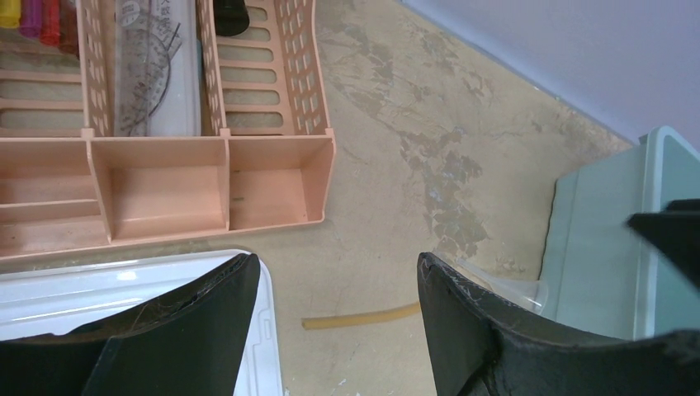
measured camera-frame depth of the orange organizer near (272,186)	34 centimeters
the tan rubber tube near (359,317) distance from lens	36 centimeters
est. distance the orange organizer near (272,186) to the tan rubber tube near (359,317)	16 centimeters
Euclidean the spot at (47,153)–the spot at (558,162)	60 centimeters
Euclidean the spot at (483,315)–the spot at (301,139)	22 centimeters
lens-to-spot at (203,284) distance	10 centimeters
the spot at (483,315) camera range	8 centimeters
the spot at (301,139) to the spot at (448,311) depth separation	17 centimeters
